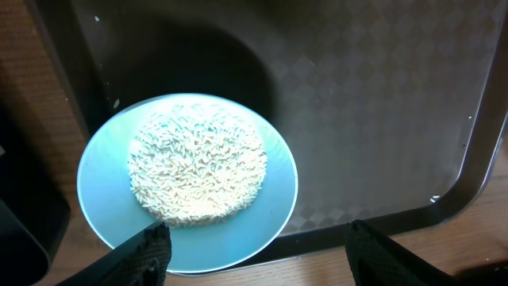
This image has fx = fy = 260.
From the wrist camera view, is the black tray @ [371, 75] on the gripper's left side? (Y/N)
=> N.
Advance the TCP 70mm along its approach direction: would it remain short of the black tray? (Y/N)
=> Y.
How much up-down offset separates the black tray from the TCP's approach line in the tool frame?
=> Up 35mm.
